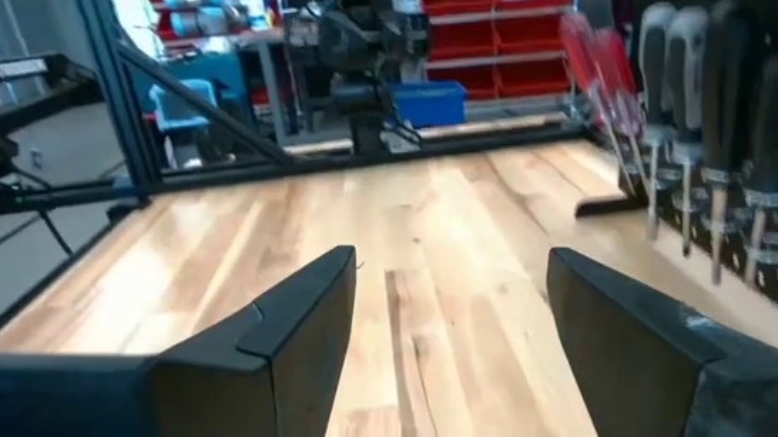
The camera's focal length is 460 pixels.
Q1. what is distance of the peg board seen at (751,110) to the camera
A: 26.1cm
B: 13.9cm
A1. A: 26.1cm

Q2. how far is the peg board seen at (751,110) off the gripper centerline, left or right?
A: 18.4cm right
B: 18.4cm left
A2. A: 18.4cm right

